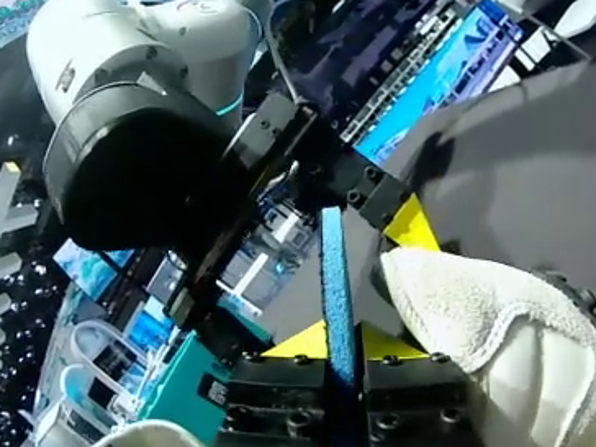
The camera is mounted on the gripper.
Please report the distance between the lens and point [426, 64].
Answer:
209.7 cm
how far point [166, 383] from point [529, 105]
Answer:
56.3 cm
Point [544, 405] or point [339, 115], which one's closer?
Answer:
Point [544, 405]
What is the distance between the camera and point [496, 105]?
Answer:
42.0 cm
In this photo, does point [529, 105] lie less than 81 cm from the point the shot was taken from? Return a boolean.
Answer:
True
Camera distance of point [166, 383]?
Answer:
38.5 cm
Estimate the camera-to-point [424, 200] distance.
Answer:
45.1 cm
